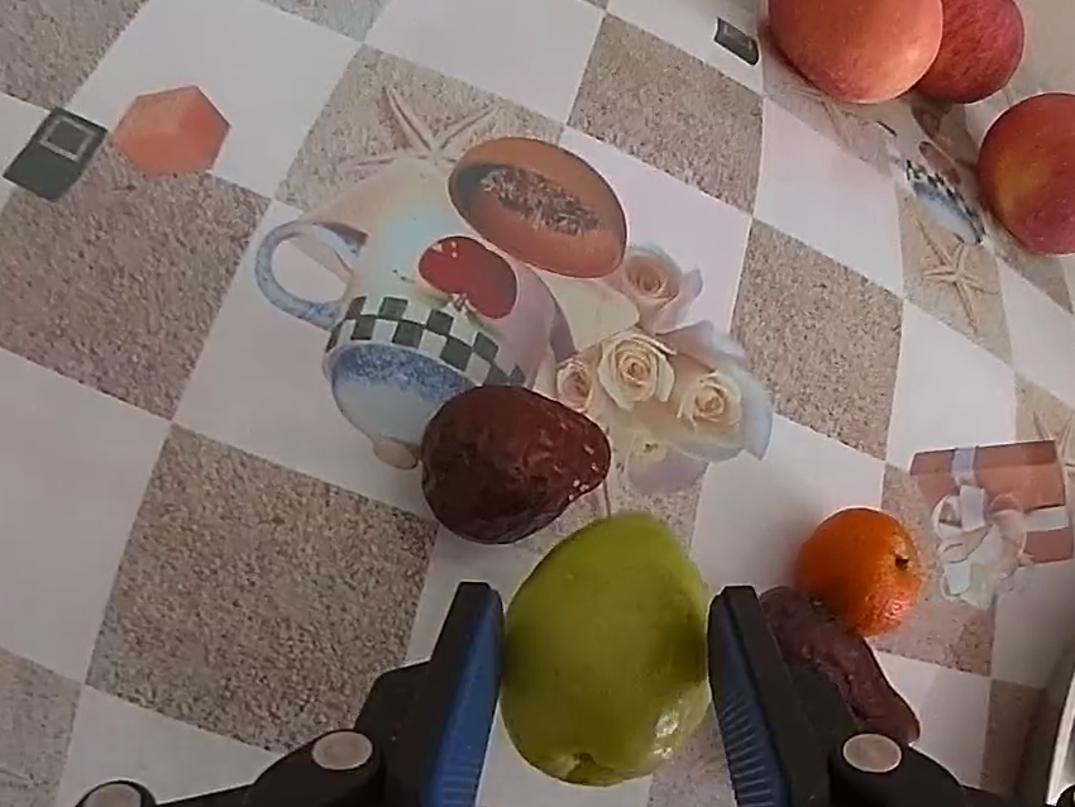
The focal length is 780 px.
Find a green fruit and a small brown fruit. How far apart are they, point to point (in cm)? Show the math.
Green fruit: at (607, 625), depth ≈ 11.4 cm
Small brown fruit: at (509, 459), depth ≈ 15.5 cm
Offset in the image plane ≈ 2.9 cm
Depth offset = 15.5 − 11.4 = 4.1 cm
Straight-line distance = √(offset in the image plane² + depth offset²) = √(2.9² + 4.1²) = 5.0 cm
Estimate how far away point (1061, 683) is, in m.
0.23
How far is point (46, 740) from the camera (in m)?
0.12
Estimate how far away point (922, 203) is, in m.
0.29
